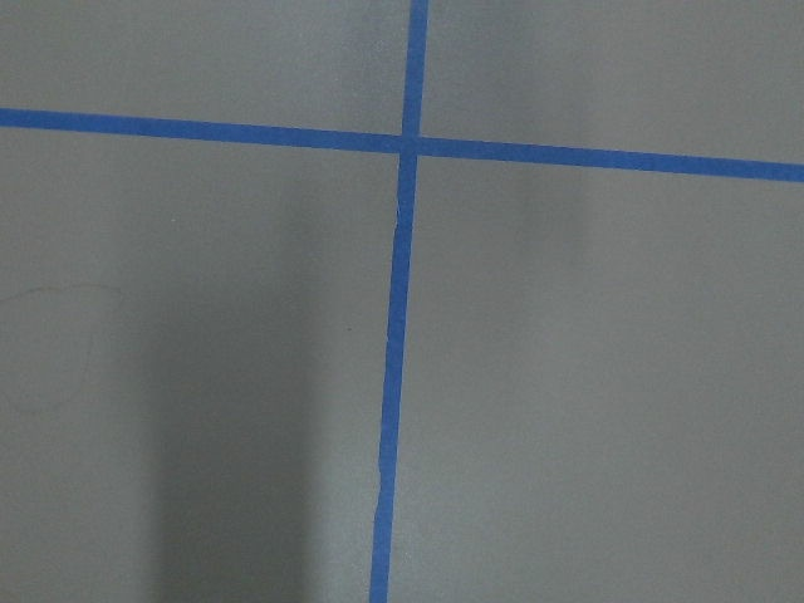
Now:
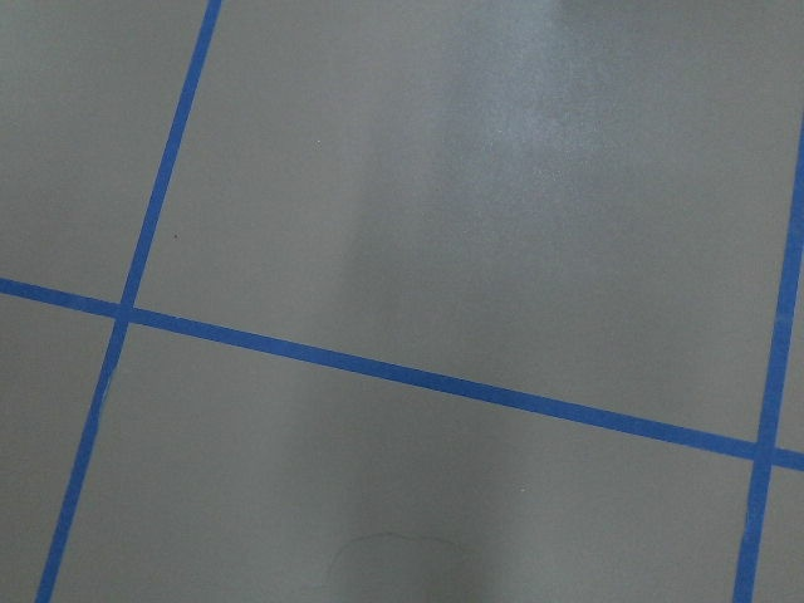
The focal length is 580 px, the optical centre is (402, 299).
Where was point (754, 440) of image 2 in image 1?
[399, 133]
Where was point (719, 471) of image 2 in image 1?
[367, 169]
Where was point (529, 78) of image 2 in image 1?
out of view
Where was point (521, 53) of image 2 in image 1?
out of view
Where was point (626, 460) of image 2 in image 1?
[275, 172]
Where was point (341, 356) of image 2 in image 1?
out of view
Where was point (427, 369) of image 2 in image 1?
[56, 109]
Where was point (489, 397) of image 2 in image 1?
[127, 129]
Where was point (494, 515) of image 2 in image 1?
[149, 250]
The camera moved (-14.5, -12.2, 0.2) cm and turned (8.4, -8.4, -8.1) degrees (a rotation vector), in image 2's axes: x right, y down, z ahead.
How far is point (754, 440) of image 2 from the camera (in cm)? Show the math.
Same point in image 1: (399, 133)
Lens distortion: small
With the camera's turn undone = (399, 133) rotated by (-8.4, 8.4, 8.1) degrees = (500, 227)
Shift in x = 500 − 754 = -254 px
Pixels from centre = 500 − 402 = 98 px
Depth = (focal length × move right − pixels from centre × move ahead) ÷ shift = (580 × (-14.5) − 98 × 0.2) ÷ (-254) = (-8410 − 19.6) ÷ (-254) = -8429.6 ÷ (-254) = 33.2 cm
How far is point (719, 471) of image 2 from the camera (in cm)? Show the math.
Same point in image 1: (367, 169)
Lens distortion: small
With the camera's turn undone = (367, 169) rotated by (-8.4, 8.4, 8.1) degrees = (464, 258)
Shift in x = 464 − 719 = -255 px
Pixels from centre = 464 − 402 = 62 px
Depth = (focal length × move right − pixels from centre × move ahead) ÷ shift = (580 × (-14.5) − 62 × 0.2) ÷ (-255) = (-8410 − 12.4) ÷ (-255) = -8422.4 ÷ (-255) = 33.0 cm
